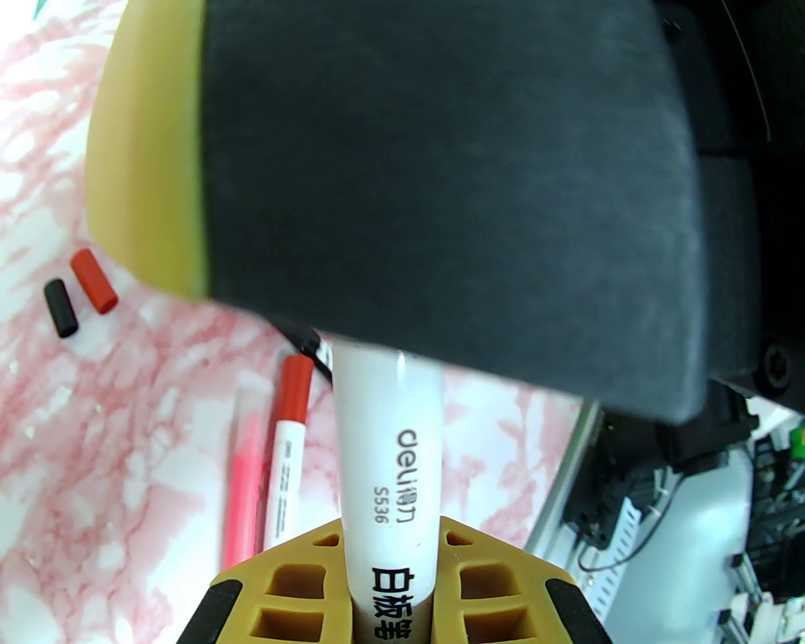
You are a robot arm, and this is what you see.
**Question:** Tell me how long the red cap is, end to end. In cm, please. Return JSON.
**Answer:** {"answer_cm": 3.7}

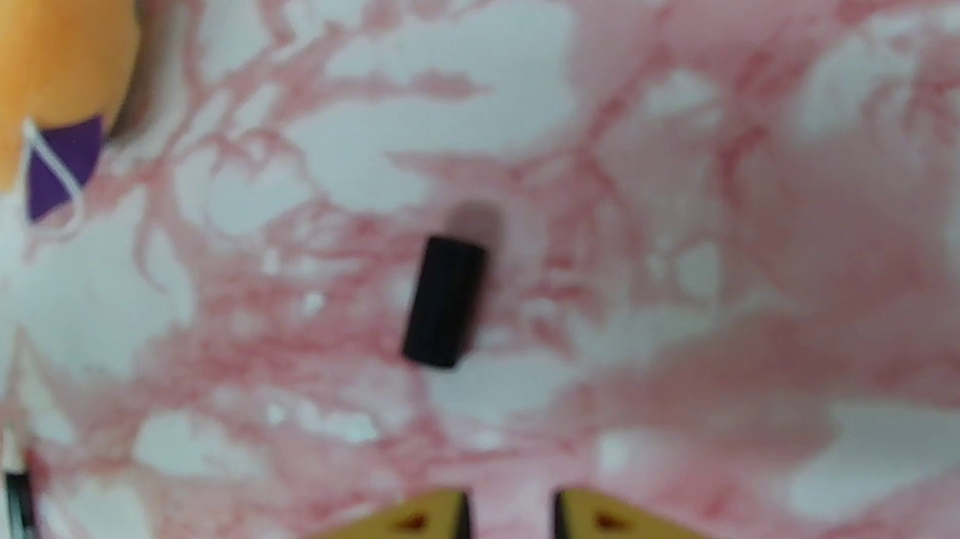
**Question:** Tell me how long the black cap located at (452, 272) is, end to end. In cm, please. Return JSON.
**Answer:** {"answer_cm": 3.1}

